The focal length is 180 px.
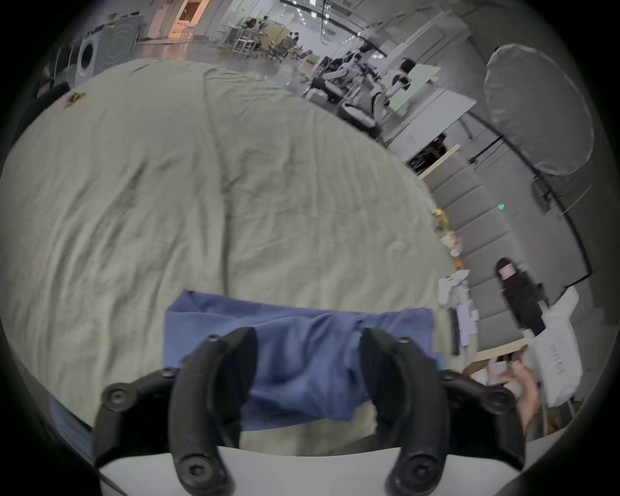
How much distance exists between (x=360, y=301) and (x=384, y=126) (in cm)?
435.8

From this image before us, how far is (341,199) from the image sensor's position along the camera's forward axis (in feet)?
1.287

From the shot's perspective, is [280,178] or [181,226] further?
[280,178]

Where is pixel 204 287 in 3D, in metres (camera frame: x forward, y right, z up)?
(0.174, -0.114, -0.041)

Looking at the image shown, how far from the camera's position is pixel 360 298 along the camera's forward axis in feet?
0.942

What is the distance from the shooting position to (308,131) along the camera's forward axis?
490mm

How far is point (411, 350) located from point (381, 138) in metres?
4.126

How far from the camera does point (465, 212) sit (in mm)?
751

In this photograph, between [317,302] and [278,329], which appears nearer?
[278,329]

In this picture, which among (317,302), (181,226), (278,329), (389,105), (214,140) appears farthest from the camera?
(389,105)

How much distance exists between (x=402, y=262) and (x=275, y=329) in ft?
1.195

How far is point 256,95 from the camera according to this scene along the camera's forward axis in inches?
18.43

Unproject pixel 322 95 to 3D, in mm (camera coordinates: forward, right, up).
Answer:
(2410, 205, 2616)

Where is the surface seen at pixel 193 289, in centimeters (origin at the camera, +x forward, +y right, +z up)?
(16.7, -12.3, -4.3)

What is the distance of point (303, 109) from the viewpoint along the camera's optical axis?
0.595 metres

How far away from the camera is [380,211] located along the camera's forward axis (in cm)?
47.2

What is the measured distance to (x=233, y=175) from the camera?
26.4cm

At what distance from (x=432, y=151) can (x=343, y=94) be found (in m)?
2.178

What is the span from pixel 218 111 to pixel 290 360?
51.1 centimetres

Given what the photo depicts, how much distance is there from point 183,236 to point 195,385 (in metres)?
0.185

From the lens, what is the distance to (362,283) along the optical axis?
30.6cm

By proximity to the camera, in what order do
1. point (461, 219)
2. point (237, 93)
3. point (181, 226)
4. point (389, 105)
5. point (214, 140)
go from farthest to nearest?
point (389, 105), point (461, 219), point (237, 93), point (214, 140), point (181, 226)

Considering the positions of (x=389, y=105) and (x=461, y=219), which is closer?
(x=461, y=219)
